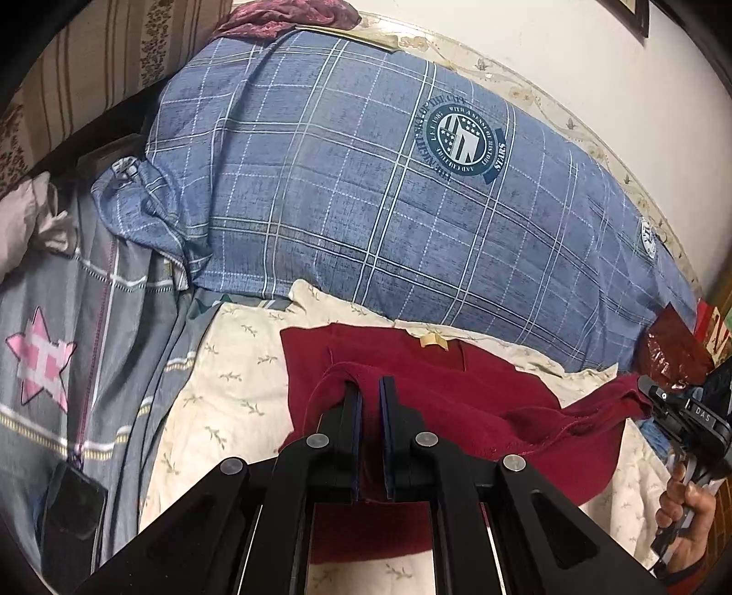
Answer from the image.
- i need the depth for the spot at pixel column 452, row 335
Give it in inches. Return JSON.
- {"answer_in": 17.2}
- Could you work out the distance between the cream leaf-print sheet located at column 220, row 389 and the big blue plaid quilt located at column 389, row 206? Give it in inches. Return JSON.
- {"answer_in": 12.4}
- Of the two, the big blue plaid quilt located at column 389, row 206 and the cream leaf-print sheet located at column 220, row 389, which is closest to the camera? Return JSON.
- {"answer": "cream leaf-print sheet"}
